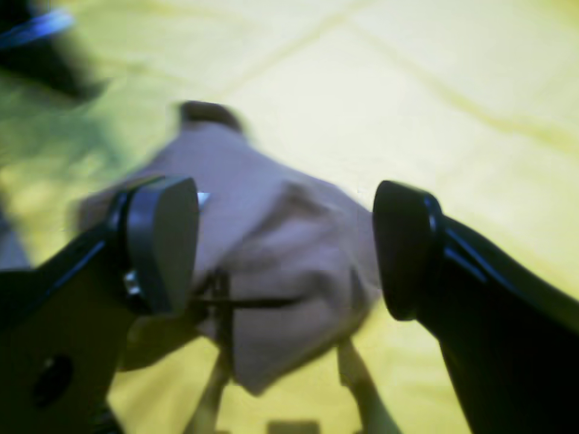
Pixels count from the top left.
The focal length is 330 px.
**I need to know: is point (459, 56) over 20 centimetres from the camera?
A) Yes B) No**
A) Yes

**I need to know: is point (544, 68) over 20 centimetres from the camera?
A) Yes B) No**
A) Yes

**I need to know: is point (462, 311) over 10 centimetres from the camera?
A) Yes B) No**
B) No

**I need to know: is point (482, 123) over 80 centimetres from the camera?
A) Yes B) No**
B) No

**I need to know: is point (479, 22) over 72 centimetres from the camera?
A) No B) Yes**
A) No

